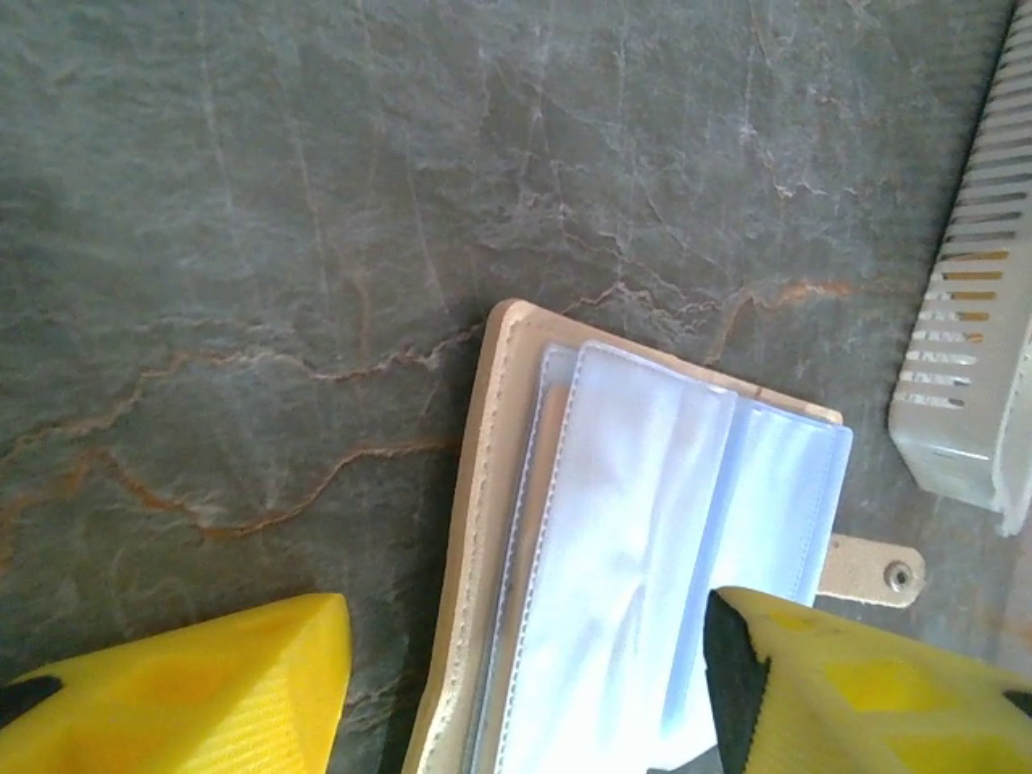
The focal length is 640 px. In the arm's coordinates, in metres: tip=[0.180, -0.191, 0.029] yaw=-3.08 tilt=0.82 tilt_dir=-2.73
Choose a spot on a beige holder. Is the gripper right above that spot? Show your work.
Beige holder: pixel (484, 534)
Where the gripper would land: (460, 593)
Error right in the image ≈ 0.006 m
Error up in the image ≈ 0.009 m
Image right, in the arm's axes = (cos(yaw), sin(yaw)) = (cos(-3.08), sin(-3.08)) = (-0.998, -0.062)
Image up, in the arm's axes = (-sin(yaw), cos(yaw)) = (0.062, -0.998)
Move = error right · image right + error up · image up = 0.006 · (-0.998, -0.062) + 0.009 · (0.062, -0.998) = (-0.005, -0.009) m
New position = tip + move = (0.180, -0.191) + (-0.005, -0.009) = (0.175, -0.200) m
Distance to move = √((-0.005)² + (-0.009)²) = 0.010 m
Lined up (within 0.02 m)? 0.010 < 0.02, so yes
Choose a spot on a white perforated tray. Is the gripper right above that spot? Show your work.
White perforated tray: pixel (968, 370)
Where the gripper would land: (460, 593)
Error right in the image ≈ 0.240 m
Error up in the image ≈ 0.007 m
Image right, in the arm's axes = (cos(yaw), sin(yaw)) = (cos(-3.08), sin(-3.08)) = (-0.998, -0.062)
Image up, in the arm's axes = (-sin(yaw), cos(yaw)) = (0.062, -0.998)
Move = error right · image right + error up · image up = 0.240 · (-0.998, -0.062) + 0.007 · (0.062, -0.998) = (-0.239, -0.022) m
New position = tip + move = (0.180, -0.191) + (-0.239, -0.022) = (-0.059, -0.213) m
Distance to move = √((-0.239)² + (-0.022)²) = 0.240 m
Lined up (within 0.02 m)? 0.240 ≥ 0.02, so no
